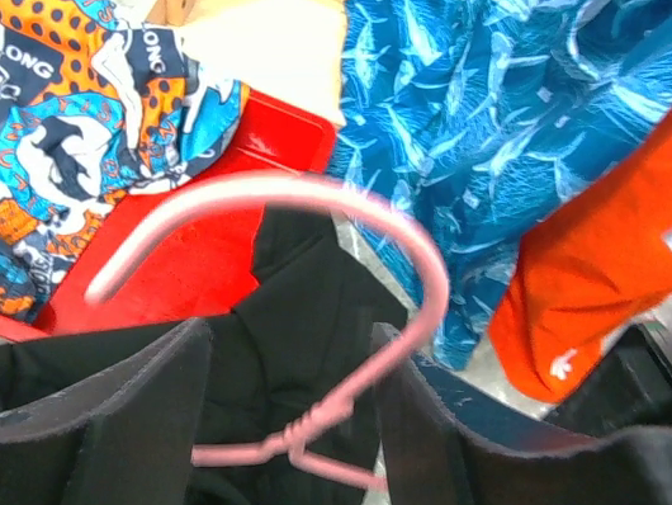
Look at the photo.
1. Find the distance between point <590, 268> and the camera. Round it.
17in
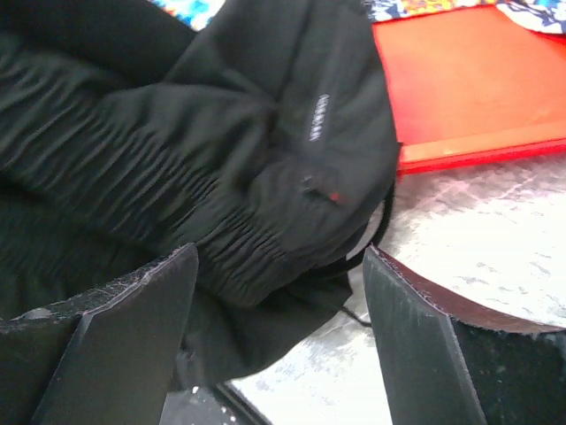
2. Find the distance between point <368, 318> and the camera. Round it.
12in
